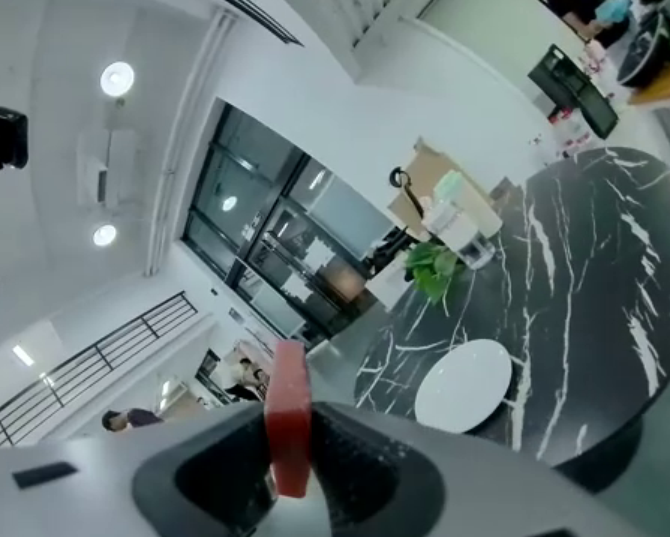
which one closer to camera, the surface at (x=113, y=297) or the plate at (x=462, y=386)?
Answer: The plate at (x=462, y=386)
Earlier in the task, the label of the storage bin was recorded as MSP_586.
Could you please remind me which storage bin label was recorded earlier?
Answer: MSP_586
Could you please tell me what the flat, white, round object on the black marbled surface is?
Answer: A plate
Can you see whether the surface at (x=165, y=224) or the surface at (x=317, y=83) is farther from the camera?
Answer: The surface at (x=165, y=224)
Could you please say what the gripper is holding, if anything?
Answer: A red block-like object
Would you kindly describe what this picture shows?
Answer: A tilted wrist-camera view of a bright indoor space shows a gripper with a red block near a round black marbled table that has a white plate, a bottle and some green leaves on it, with glass doors and a railing in the background.
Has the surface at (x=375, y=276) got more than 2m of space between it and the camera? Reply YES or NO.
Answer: YES
